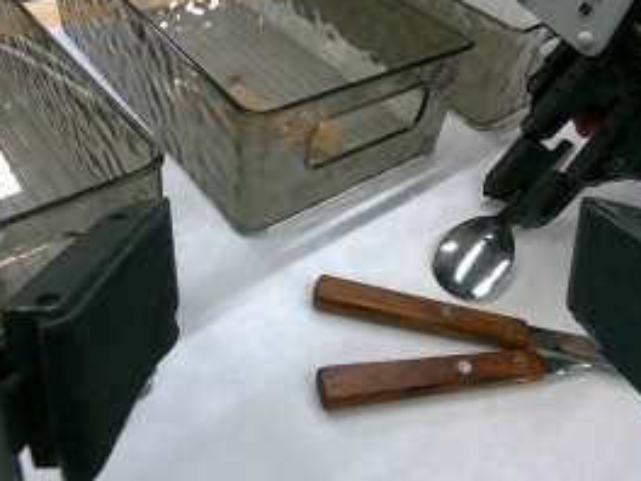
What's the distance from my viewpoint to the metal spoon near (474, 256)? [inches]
Roughly 10.7 inches.

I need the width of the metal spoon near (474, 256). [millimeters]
Roughly 41 millimeters.

